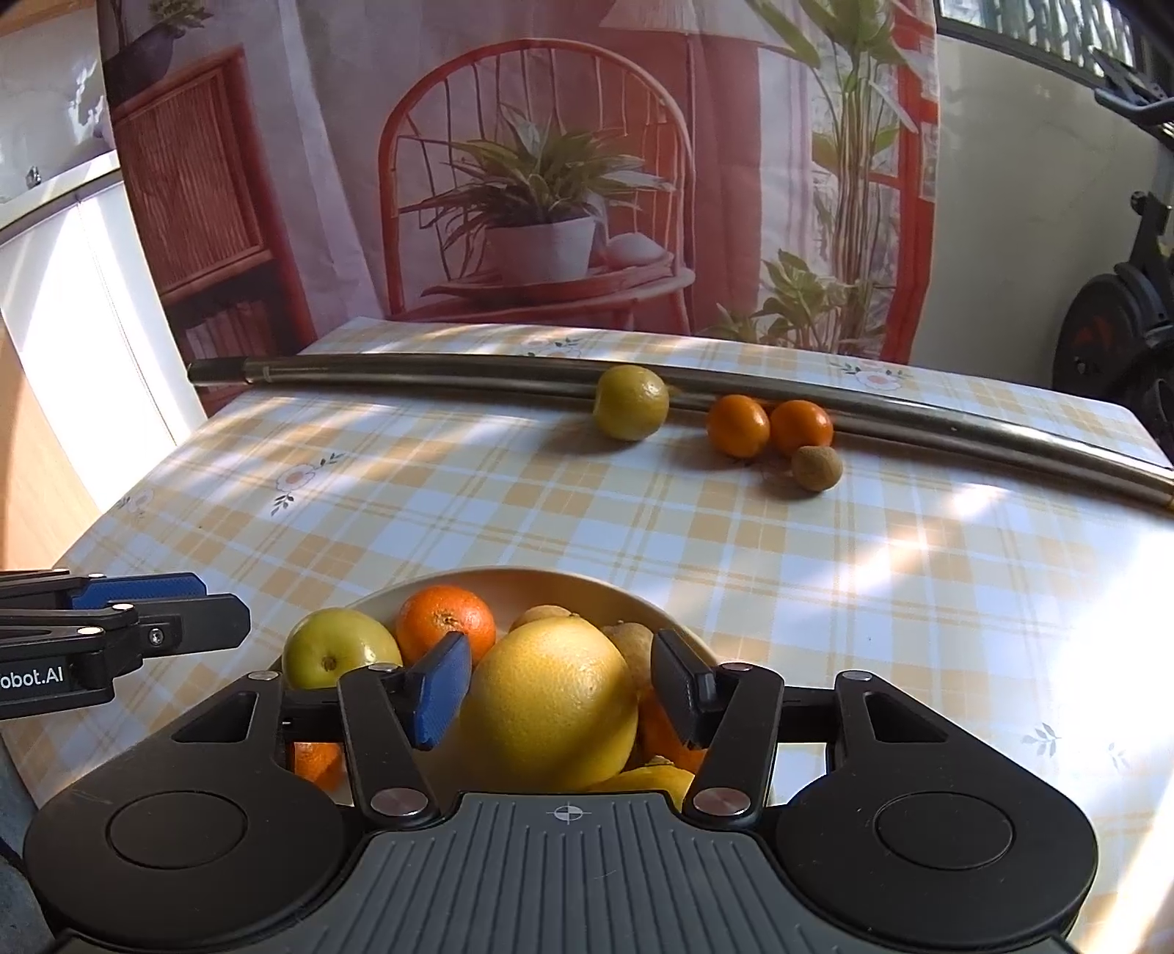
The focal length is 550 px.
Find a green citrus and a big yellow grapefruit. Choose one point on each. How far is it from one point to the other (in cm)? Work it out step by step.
Green citrus: pixel (631, 403), depth ~ 31.9 cm
Big yellow grapefruit: pixel (549, 712), depth ~ 11.6 cm
Gap across the image ~ 11.7 cm
Depth gap = 31.9 - 11.6 = 20.3 cm
Straight-line distance = sqrt(gap across the image**2 + depth gap**2) = sqrt(11.7**2 + 20.3**2) = 23.4 cm
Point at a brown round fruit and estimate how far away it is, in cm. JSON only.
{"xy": [817, 468], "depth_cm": 27.6}
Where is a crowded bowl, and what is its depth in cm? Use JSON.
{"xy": [557, 583], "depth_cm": 22.5}
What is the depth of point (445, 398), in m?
0.42
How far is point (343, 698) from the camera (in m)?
0.08
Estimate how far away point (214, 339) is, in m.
0.61
